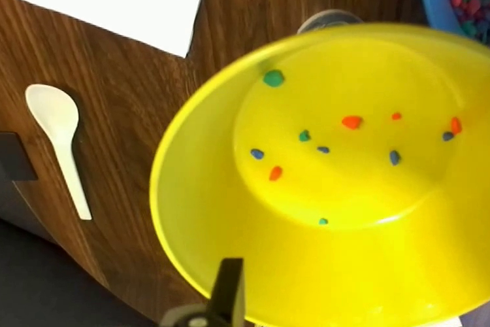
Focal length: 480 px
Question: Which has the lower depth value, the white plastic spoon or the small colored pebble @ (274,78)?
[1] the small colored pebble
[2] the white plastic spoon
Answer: 1

